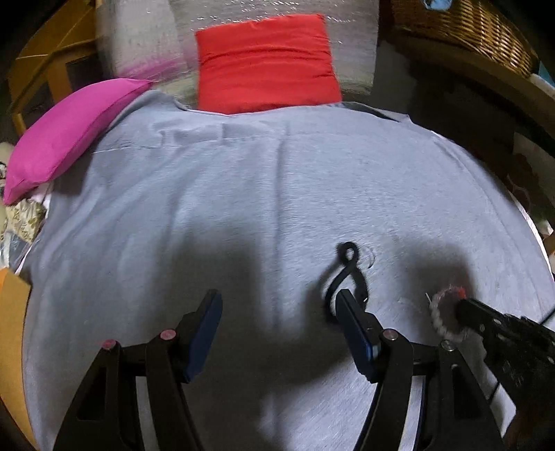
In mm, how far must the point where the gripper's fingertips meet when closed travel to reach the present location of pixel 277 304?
19

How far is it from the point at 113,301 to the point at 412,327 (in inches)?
10.00

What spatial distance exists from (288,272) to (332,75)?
0.587m

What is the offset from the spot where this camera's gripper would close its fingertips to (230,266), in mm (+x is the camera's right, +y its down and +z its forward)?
(-37, -12, 36)

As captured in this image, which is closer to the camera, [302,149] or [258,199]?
[258,199]

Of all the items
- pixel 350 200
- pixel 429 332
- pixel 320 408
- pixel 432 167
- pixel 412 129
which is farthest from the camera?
pixel 412 129

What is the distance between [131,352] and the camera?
6.4 cm

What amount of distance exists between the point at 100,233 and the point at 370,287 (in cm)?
30.6

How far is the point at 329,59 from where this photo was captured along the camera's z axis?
1.451 feet

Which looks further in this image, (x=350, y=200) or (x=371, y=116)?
(x=371, y=116)

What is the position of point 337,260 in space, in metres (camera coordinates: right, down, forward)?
(0.048, 0.017, 0.164)

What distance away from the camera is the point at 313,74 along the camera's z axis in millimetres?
441

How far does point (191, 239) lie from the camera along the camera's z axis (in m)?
0.186

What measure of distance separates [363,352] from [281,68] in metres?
0.614

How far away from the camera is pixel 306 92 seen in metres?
0.454

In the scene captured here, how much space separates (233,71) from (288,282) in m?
0.573

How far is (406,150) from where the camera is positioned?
0.896 ft

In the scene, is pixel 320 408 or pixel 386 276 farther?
pixel 386 276

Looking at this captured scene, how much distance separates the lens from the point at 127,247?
18.8 cm

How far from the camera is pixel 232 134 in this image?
315 mm

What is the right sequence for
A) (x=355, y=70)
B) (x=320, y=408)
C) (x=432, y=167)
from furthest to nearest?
(x=355, y=70) > (x=432, y=167) > (x=320, y=408)

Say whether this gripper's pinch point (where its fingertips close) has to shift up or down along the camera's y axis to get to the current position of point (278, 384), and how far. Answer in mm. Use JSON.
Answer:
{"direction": "down", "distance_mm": 56}

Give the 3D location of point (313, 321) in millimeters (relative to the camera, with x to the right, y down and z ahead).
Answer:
(24, 56, 136)

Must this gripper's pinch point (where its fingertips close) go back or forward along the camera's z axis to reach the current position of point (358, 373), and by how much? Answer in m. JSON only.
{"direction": "back", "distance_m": 0.021}

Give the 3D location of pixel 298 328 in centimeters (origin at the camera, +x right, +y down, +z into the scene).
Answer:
(1.4, 6.0, 13.3)

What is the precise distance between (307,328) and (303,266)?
49 millimetres

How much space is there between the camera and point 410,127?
0.346m
